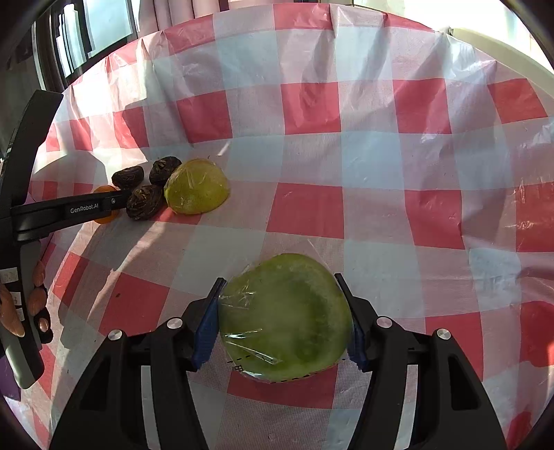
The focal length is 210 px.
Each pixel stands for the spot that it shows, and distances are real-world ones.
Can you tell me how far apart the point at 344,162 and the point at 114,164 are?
29.4cm

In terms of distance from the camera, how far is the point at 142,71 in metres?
0.146

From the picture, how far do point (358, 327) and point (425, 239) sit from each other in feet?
0.359

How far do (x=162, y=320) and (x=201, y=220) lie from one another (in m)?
0.084

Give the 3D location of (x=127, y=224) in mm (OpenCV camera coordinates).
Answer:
(-148, -6, 172)

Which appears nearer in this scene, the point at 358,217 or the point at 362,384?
the point at 362,384

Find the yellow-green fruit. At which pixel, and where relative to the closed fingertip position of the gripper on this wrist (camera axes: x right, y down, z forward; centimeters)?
(197, 187), offset (-6.5, -7.1, 3.0)

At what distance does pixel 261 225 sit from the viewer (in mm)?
158

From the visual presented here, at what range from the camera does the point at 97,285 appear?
13.1 centimetres

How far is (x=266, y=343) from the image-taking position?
7.9 centimetres

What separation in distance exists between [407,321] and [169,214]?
0.202m

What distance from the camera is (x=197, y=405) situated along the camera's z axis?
0.270ft

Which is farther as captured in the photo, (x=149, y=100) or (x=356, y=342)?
(x=149, y=100)

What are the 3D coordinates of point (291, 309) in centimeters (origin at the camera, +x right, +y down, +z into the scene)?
(0.5, 3.2, 8.2)

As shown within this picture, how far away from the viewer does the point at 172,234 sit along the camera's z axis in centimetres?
15.9

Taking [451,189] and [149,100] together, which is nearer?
[451,189]

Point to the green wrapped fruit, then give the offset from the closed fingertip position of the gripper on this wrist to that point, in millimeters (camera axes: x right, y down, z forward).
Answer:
(282, 318), offset (1, -1, -48)

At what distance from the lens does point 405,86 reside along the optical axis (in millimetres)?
136

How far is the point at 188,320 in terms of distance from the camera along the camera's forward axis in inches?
3.12
